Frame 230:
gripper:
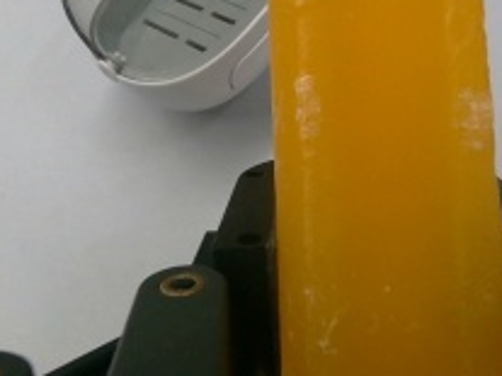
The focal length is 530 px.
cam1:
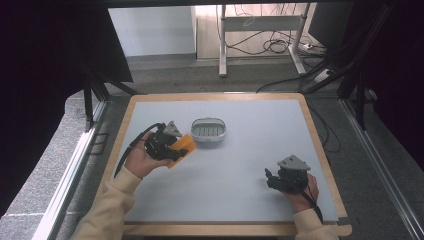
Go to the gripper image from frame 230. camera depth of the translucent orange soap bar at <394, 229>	7 cm
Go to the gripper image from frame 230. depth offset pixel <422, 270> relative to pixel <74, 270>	-18 cm
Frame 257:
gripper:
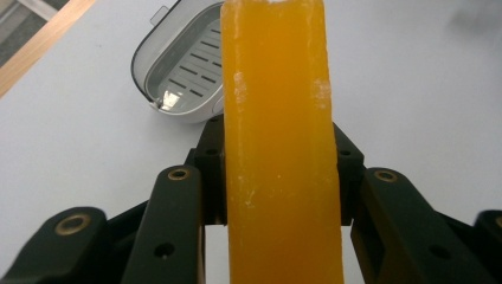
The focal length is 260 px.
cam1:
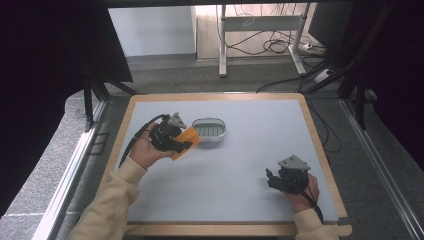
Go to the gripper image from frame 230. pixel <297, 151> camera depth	8 cm
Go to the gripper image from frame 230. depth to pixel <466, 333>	7 cm
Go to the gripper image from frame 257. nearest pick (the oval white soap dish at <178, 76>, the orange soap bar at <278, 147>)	the orange soap bar
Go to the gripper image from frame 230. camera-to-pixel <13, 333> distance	24 cm
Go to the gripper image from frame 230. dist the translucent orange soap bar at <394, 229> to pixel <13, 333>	22 cm
